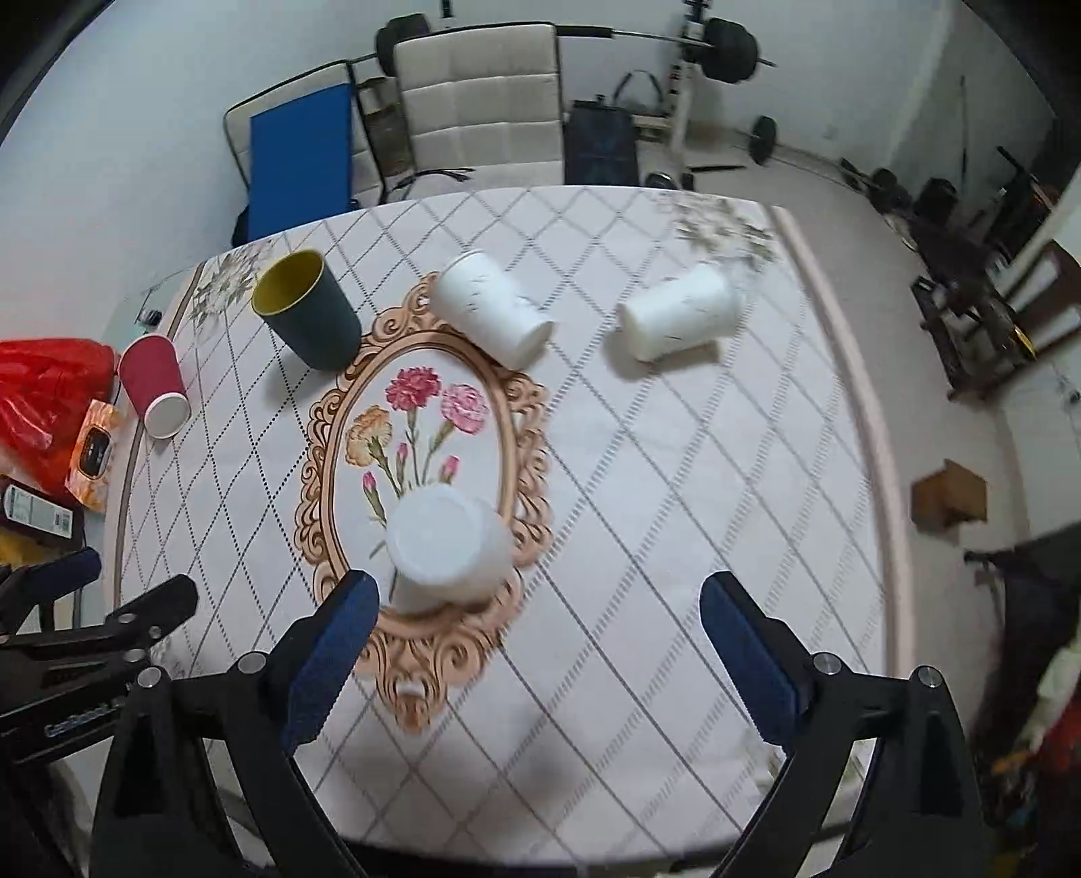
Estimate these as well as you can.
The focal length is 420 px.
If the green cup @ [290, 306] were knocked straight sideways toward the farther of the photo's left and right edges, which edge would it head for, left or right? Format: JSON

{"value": "right"}

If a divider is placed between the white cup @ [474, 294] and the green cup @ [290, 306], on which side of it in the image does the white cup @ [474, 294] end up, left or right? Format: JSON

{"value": "right"}

